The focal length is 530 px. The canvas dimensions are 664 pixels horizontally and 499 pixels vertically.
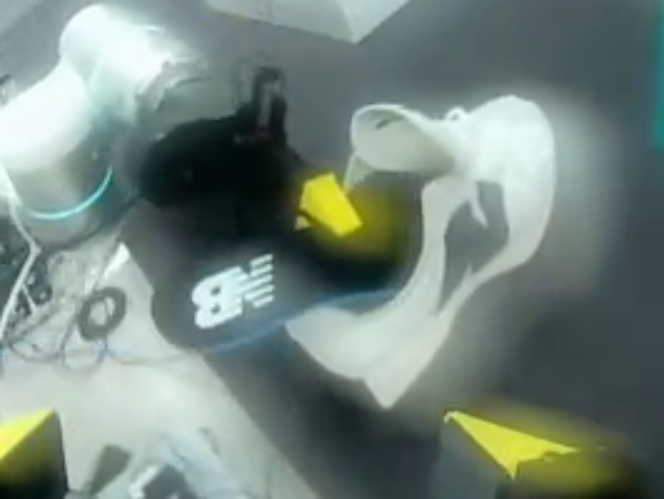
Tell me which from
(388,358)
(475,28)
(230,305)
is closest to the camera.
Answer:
(230,305)

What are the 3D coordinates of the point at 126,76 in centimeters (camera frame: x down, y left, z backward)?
(-14.5, 16.9, -39.8)

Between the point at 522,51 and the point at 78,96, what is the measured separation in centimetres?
46.7

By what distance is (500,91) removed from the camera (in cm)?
50.9

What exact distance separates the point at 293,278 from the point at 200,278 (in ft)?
0.173

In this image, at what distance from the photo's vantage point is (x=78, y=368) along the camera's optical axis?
1495mm

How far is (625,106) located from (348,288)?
13.87 inches

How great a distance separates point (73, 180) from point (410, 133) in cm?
30.3

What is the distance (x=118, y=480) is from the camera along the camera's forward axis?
111.0 cm

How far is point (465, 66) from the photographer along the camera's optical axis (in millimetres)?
548

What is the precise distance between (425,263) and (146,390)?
4.108 ft

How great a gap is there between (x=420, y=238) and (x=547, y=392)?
0.460 ft

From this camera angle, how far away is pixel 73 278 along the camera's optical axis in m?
1.746

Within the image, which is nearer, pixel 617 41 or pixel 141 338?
pixel 617 41

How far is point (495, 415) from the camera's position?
1.098 feet

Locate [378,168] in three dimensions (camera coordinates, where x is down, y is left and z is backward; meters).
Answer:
(-0.054, -0.031, -0.349)

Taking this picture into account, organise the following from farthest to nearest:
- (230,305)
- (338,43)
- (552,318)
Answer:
(338,43) > (552,318) > (230,305)

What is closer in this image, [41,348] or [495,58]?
[495,58]

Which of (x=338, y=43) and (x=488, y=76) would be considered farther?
(x=338, y=43)

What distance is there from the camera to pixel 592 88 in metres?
0.471

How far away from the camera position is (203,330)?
26.2 cm

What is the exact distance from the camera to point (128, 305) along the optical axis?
1.597m

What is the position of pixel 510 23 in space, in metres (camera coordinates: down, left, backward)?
(-0.266, -0.222, -0.568)
